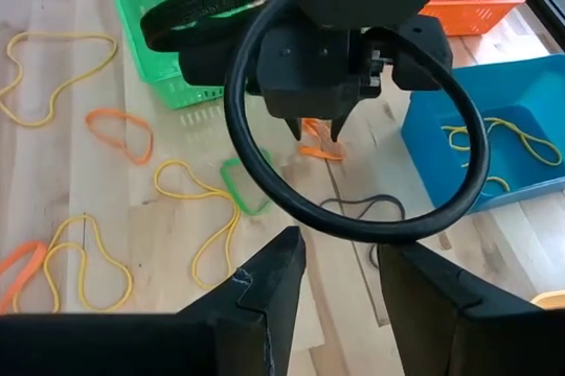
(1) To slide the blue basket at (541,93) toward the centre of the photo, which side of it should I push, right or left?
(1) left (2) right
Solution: 2
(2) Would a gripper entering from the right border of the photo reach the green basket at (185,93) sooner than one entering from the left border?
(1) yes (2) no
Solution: 2
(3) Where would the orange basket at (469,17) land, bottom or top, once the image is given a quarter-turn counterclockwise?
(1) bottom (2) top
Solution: 2
